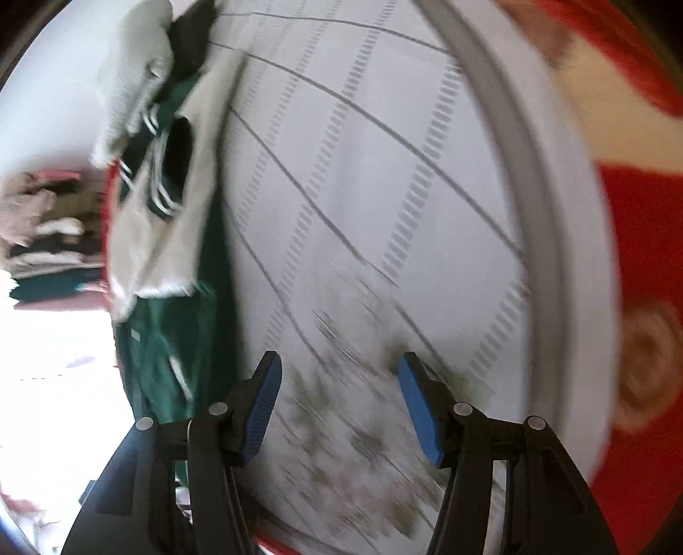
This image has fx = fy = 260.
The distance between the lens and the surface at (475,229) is 3.5 in.
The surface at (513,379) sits 3.4 in from the camera.
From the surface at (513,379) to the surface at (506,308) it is 1.2 in.
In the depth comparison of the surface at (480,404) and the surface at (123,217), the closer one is the surface at (480,404).
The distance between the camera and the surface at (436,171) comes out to 3.8 in.
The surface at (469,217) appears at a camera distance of 3.6 in.
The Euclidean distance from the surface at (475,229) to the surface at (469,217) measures 0.2 in.
